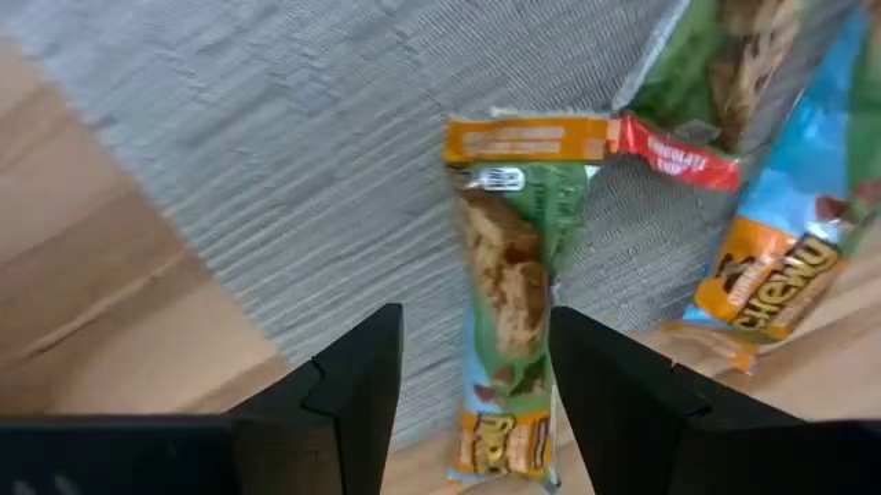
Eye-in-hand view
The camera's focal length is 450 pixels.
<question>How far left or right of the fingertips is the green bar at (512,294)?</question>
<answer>right 0.9 cm</answer>
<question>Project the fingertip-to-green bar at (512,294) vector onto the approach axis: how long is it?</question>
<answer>1.7 cm</answer>
